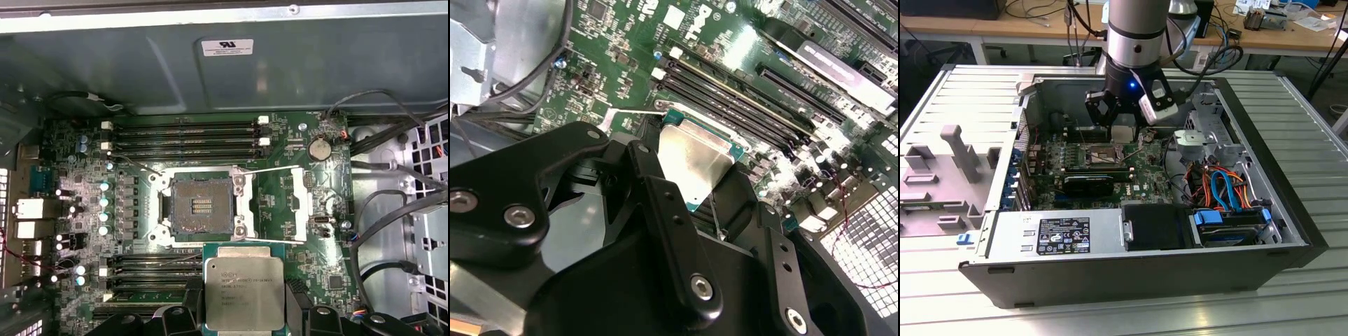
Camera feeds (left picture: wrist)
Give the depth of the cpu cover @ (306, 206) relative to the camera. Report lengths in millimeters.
That's 257mm.
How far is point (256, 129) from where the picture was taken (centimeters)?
Roughly 26.0cm from the viewpoint.
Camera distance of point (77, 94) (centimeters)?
22.5cm from the camera.
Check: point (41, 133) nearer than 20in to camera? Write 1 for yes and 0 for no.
1
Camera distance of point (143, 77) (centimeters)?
Estimated at 20.4cm.
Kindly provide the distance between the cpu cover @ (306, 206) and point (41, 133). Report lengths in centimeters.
Roughly 26.6cm.
